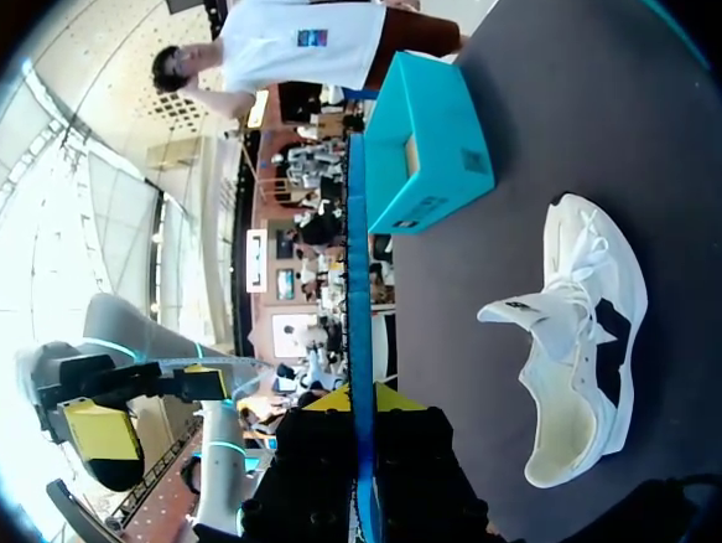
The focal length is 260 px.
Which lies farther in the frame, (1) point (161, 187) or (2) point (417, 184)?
(1) point (161, 187)

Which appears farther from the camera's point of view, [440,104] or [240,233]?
[240,233]

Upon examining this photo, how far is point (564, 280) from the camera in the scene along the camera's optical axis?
0.580ft

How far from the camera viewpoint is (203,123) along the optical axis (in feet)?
16.037

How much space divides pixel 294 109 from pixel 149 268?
4.940 metres

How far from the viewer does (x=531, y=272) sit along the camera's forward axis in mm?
309

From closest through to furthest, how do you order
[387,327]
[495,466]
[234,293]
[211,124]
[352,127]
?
[495,466], [387,327], [352,127], [211,124], [234,293]

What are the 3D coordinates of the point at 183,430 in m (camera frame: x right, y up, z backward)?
(-4.045, -3.498, -4.046)

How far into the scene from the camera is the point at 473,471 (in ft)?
1.270

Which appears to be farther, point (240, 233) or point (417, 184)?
point (240, 233)

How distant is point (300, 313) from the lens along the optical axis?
6419 millimetres

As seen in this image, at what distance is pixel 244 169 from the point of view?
6.459 m

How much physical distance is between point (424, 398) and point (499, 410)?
34.7cm

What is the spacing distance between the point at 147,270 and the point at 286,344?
3.938 meters

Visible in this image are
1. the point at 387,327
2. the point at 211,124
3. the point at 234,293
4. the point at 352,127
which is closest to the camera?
the point at 387,327

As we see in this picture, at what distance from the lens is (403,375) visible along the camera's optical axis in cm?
85.5

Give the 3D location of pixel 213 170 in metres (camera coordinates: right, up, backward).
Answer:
(-3.839, 2.693, -5.685)

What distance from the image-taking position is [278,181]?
6.470 metres

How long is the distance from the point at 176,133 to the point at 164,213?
2180 mm

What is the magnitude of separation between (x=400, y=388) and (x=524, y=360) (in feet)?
2.120

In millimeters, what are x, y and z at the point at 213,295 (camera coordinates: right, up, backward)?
(-3826, -575, -5987)

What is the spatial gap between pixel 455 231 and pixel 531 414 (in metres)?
0.381

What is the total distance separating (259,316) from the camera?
6449mm
